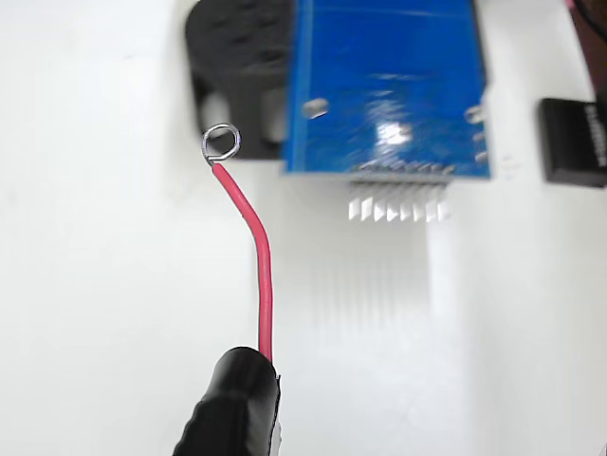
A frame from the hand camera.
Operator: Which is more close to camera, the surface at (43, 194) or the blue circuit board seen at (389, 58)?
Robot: blue circuit board seen at (389, 58)
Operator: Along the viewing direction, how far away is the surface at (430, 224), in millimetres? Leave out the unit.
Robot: 341
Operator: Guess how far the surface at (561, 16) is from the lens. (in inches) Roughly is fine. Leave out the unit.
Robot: 16
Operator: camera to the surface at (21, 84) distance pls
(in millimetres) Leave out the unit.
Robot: 384
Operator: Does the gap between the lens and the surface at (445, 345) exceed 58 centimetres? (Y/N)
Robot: N
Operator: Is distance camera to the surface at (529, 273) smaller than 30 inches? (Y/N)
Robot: Y
